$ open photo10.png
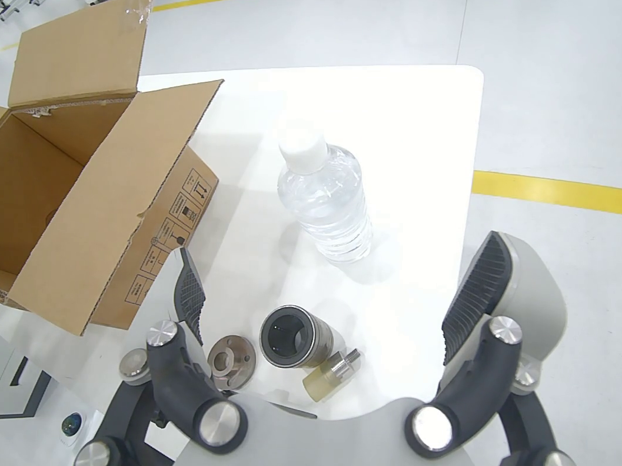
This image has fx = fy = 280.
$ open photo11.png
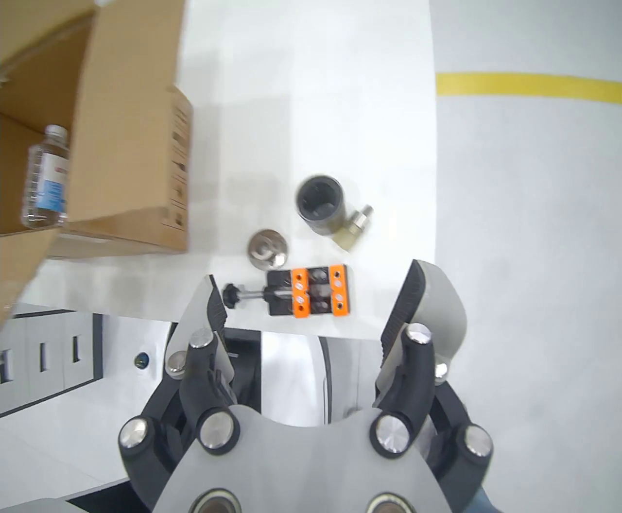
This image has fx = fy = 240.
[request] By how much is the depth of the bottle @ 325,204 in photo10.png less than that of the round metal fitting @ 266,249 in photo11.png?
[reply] 4.0 inches
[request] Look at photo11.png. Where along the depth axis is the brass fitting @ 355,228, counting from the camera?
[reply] 11.4 inches
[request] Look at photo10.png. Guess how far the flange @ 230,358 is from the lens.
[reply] 11.3 inches
